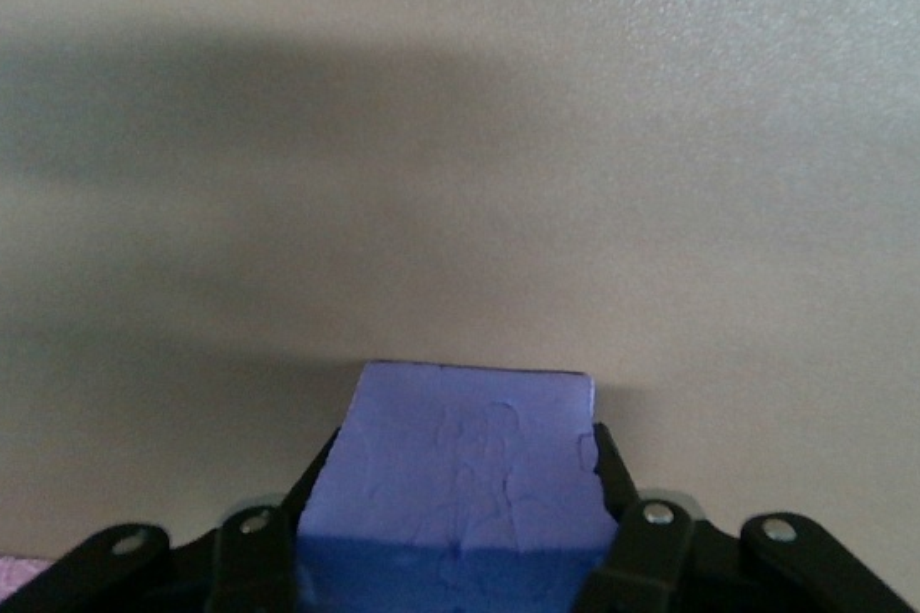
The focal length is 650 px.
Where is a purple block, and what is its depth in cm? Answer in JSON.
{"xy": [456, 499], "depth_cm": 11.6}
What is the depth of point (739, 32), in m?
0.141
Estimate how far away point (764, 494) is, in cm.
17.2
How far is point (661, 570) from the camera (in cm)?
9.3
